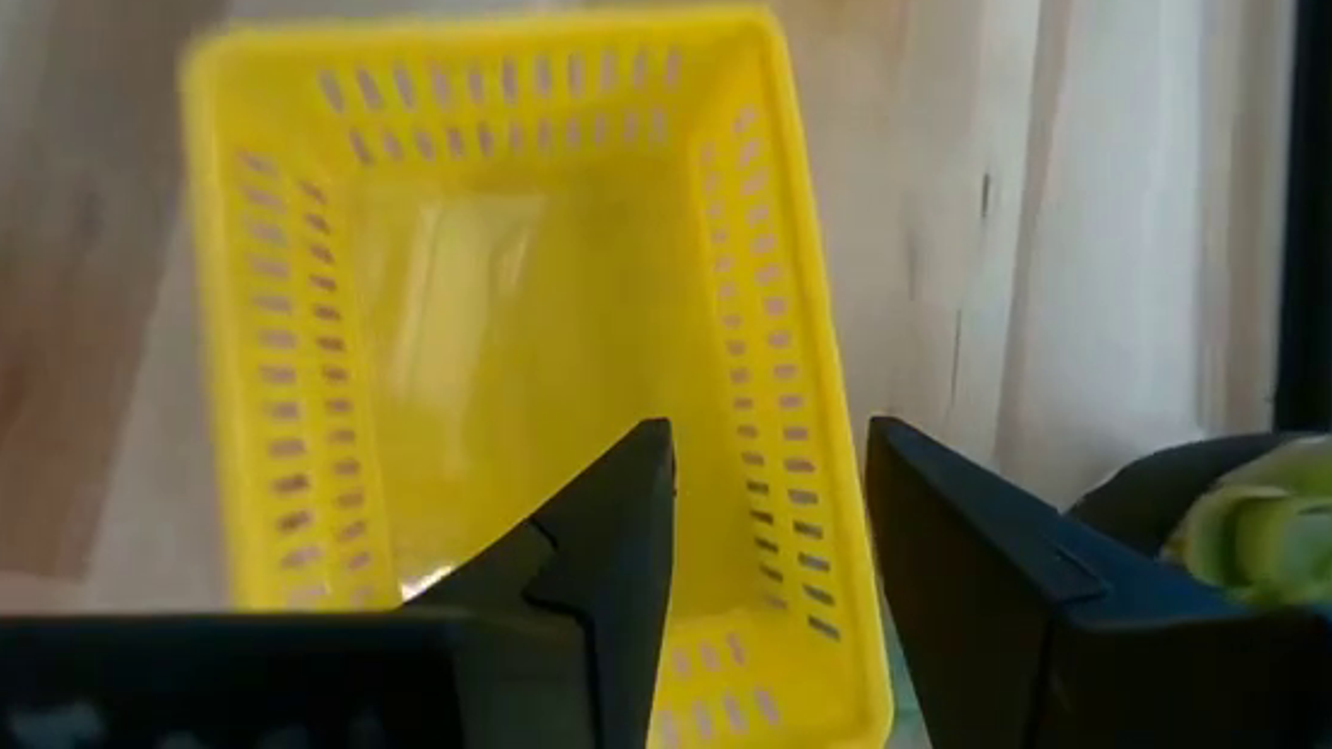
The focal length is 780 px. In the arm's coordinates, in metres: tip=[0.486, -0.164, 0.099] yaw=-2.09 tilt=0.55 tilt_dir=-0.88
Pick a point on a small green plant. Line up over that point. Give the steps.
Small green plant: at (1258, 523)
Spot straight below the gripper: (656, 443)
Error right in the image ≈ 0.113 m
Error up in the image ≈ -0.015 m
Image right, in the arm's axes = (cos(yaw), sin(yaw)) = (cos(-2.09), sin(-2.09)) = (-0.496, -0.868)
Image up, in the arm's axes = (-sin(yaw), cos(yaw)) = (0.868, -0.496)
Move = error right · image right + error up · image up = 0.113 · (-0.496, -0.868) + (-0.015) · (0.868, -0.496) = (-0.069, -0.091) m
New position = tip + move = (0.486, -0.164) + (-0.069, -0.091) = (0.417, -0.255) m
Distance to move = √((-0.069)² + (-0.091)²) = 0.114 m
Lined up already (within 0.02 m)? 0.114 ≥ 0.02, so no
